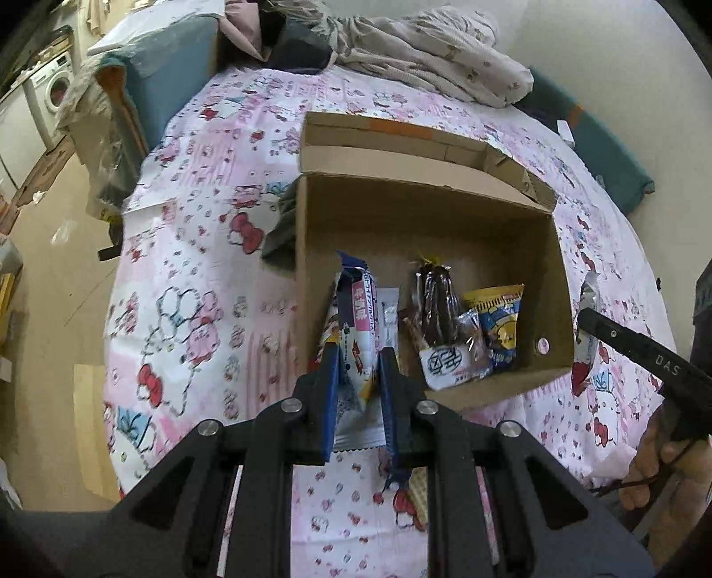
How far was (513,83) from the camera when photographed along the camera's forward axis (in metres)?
0.67

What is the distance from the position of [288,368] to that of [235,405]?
67 mm

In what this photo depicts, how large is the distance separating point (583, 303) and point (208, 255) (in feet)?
1.29

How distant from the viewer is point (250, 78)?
1.782ft

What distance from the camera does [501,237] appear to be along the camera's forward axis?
12.67 inches

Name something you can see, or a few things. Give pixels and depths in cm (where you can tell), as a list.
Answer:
- open cardboard box [445,222]: 28.9 cm
- dark cloth [281,231]: 29.5 cm
- white-and-blue snack bar [358,320]: 12.4 cm
- dark chocolate snack [438,307]: 28.4 cm
- floor [54,267]
- pink cartoon-print bedsheet [200,249]: 29.6 cm

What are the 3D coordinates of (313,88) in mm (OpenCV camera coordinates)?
(-112, -502, 565)

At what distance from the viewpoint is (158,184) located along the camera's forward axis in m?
0.33

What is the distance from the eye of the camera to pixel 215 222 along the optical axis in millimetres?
312

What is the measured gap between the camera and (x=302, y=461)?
0.06 m

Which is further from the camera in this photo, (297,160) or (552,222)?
(297,160)

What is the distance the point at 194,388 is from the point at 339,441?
0.19 m

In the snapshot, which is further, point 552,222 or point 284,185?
point 284,185

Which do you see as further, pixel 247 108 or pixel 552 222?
pixel 247 108

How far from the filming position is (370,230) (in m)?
0.30

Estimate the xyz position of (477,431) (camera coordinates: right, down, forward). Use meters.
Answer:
(0.036, 0.044, 0.068)

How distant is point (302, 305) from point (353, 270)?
2.27 inches

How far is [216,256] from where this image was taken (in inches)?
11.61
